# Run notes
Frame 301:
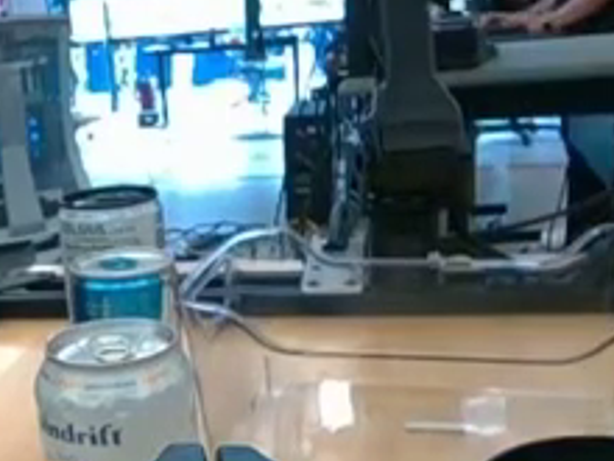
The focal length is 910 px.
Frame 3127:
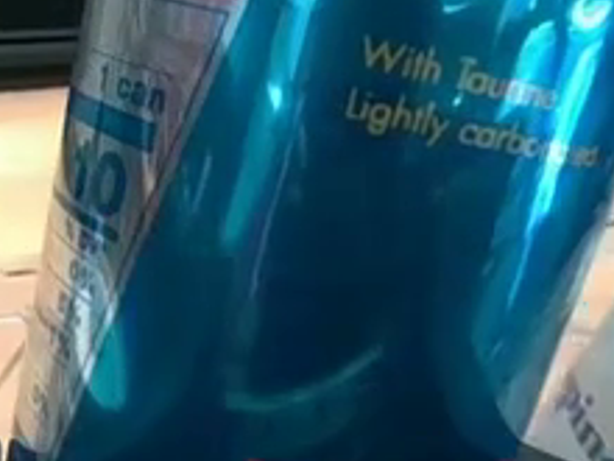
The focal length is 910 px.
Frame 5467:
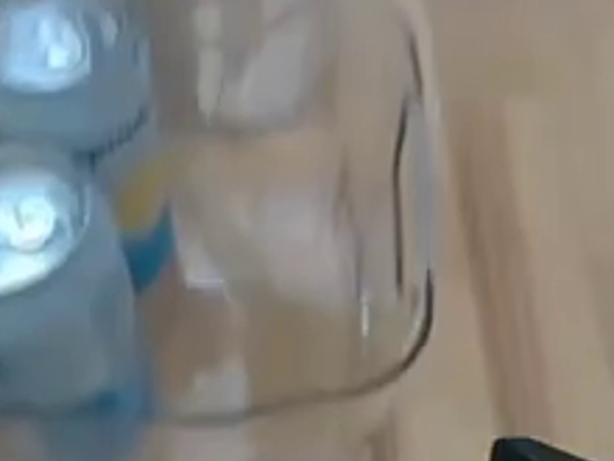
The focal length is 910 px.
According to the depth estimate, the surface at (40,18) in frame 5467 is 1 ft from the camera.
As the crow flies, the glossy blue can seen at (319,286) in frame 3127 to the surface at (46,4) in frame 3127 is 5 ft.
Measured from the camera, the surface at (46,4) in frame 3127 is 5 ft away.
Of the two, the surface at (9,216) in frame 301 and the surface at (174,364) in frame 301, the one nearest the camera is the surface at (174,364) in frame 301.
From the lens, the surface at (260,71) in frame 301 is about 13 ft away.
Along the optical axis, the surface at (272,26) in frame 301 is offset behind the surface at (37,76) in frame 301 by 5 ft.
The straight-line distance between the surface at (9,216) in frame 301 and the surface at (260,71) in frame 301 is 6 ft.
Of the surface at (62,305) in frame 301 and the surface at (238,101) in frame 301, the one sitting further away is the surface at (238,101) in frame 301.
